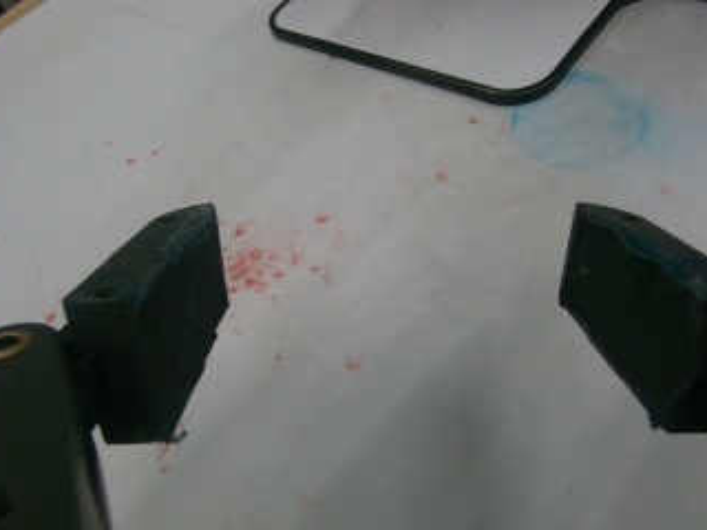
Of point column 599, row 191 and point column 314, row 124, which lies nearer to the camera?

point column 599, row 191

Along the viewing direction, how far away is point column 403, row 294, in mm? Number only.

150

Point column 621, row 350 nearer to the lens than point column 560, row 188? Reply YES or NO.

YES.

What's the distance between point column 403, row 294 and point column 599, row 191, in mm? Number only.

71

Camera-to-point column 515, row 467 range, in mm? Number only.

116

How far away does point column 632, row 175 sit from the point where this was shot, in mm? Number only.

150

